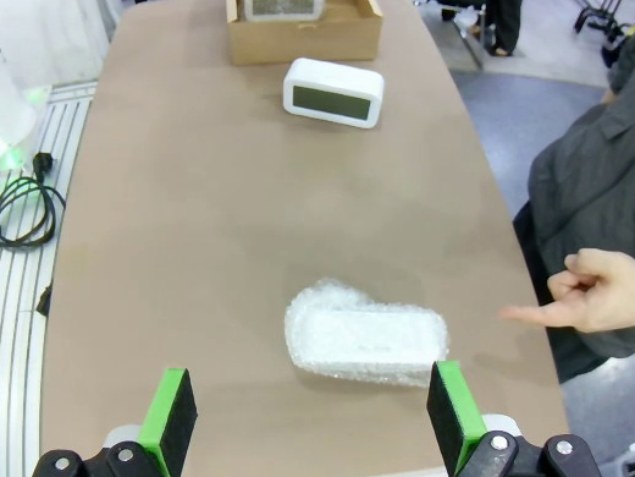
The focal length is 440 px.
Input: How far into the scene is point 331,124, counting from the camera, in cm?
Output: 62.9 centimeters.
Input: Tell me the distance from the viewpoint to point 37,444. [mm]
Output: 496 millimeters.
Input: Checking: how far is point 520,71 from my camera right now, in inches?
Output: 88.7 inches.
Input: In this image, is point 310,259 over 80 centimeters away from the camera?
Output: No.
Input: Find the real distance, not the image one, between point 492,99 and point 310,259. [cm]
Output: 195.7 centimeters.
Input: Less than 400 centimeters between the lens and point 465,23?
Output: Yes.
